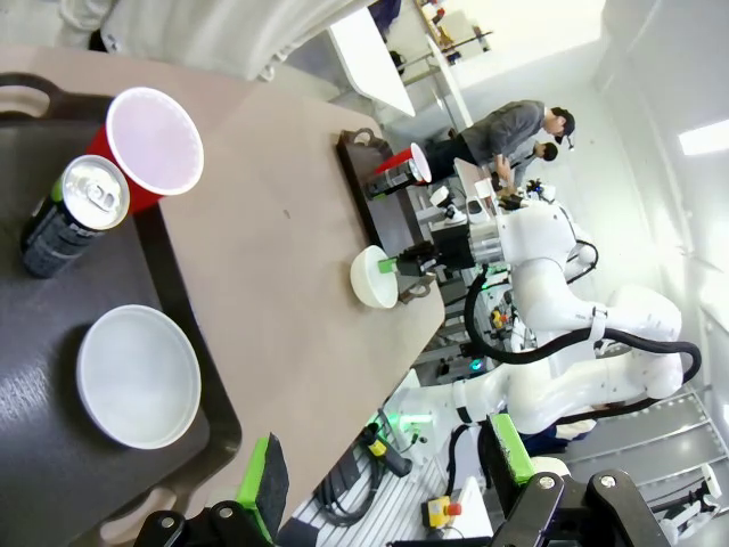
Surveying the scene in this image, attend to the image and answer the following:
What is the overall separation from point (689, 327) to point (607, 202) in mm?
1599

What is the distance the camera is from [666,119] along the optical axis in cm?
281.0

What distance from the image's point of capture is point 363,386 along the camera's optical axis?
693 mm

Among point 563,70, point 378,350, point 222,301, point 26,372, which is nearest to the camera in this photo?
point 26,372

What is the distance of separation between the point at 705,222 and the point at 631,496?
4.09 metres

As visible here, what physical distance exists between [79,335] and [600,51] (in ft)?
15.60

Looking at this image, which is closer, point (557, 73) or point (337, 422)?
point (337, 422)

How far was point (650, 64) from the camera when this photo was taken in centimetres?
271.6

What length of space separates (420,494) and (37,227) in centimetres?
110.1

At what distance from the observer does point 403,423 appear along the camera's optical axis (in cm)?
98.3

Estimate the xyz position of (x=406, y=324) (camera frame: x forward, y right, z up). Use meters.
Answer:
(0.928, 0.115, -0.095)

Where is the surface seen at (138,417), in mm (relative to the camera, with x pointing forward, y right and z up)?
(320, -193, -120)

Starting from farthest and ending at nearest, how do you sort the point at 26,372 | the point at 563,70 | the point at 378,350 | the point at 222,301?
1. the point at 563,70
2. the point at 378,350
3. the point at 222,301
4. the point at 26,372

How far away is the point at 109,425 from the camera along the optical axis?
0.29 metres

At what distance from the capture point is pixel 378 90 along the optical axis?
1.37 m

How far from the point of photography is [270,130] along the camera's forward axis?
0.64 m

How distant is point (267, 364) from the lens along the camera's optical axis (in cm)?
51.3

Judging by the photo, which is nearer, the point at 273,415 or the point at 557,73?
the point at 273,415

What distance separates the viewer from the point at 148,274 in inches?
15.18

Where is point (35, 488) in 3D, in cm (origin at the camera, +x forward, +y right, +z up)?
(22.3, -24.9, -16.0)

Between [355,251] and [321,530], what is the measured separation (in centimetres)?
57.3

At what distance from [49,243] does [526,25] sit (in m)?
4.59

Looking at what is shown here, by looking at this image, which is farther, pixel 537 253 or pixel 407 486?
pixel 407 486
